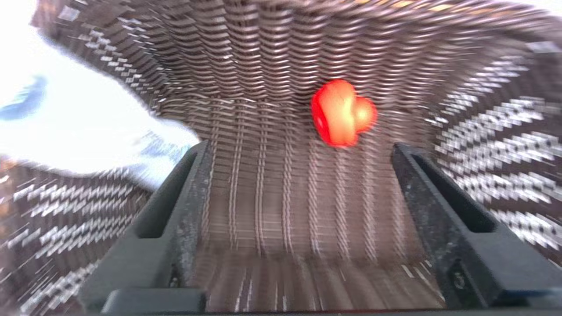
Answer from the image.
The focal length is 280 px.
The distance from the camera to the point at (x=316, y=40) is 17.7 cm.
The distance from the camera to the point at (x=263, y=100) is 25.1 cm.
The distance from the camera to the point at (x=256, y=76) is 21.9 cm.
